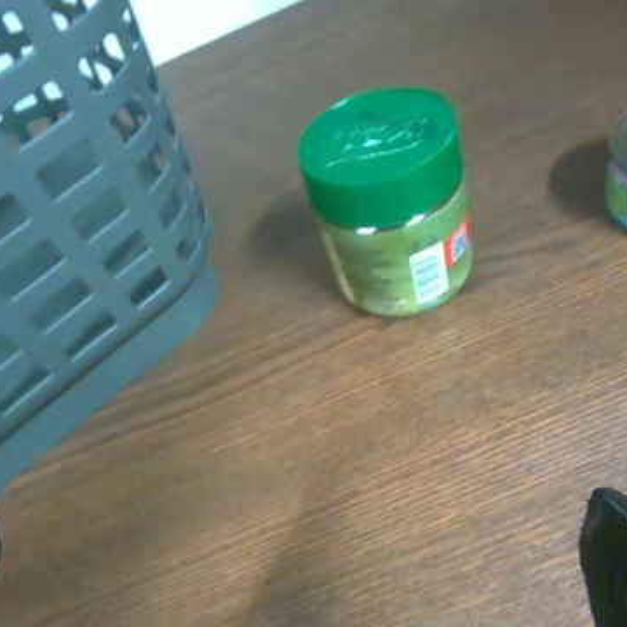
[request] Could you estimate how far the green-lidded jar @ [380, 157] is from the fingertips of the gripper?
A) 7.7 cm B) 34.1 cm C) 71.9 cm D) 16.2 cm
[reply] D)
